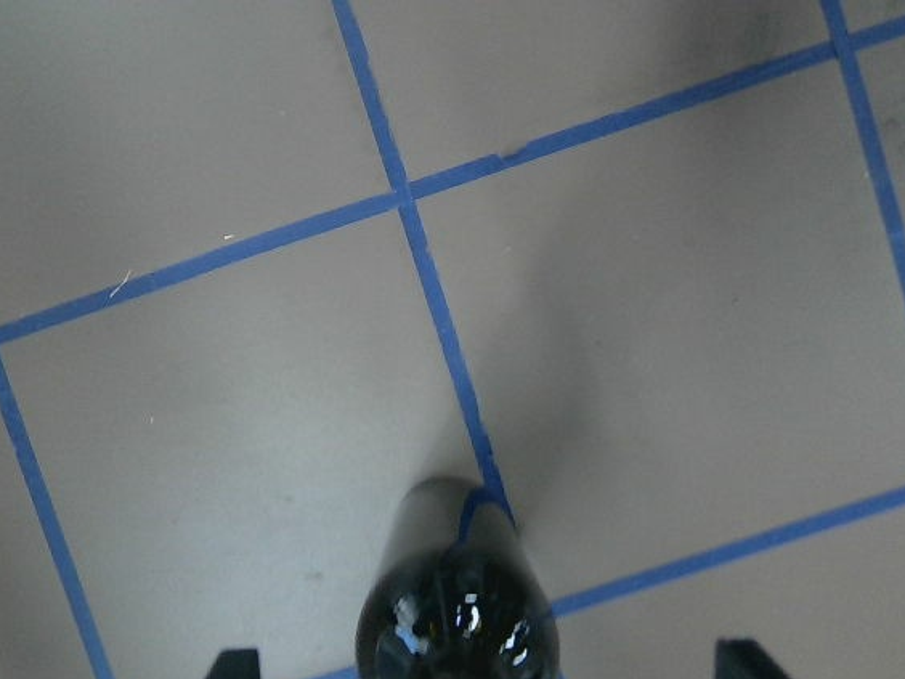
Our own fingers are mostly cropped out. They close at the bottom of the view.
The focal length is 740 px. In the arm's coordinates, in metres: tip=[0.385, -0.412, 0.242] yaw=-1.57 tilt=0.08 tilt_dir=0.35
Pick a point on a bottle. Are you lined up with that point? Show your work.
Bottle: at (458, 638)
Spot straight below the gripper: (470, 543)
Gap right in the image ≈ -0.006 m
Gap up in the image ≈ -0.024 m
Image right, in the arm's axes = (cos(yaw), sin(yaw)) = (cos(-1.57), sin(-1.57)) = (0.001, -1.000)
Image up, in the arm's axes = (-sin(yaw), cos(yaw)) = (1.000, 0.001)
Move = gap right × image right + gap up × image up = -0.006 × (0.001, -1.000) + (-0.024) × (1.000, 0.001) = (-0.024, 0.006) m
Target = tip + move = (0.385, -0.412) + (-0.024, 0.006) = (0.361, -0.406) m
Length of the move = √((-0.024)² + 0.006²) = 0.025 m
Lined up (within 0.02 m)? 0.025 ≥ 0.02, so no
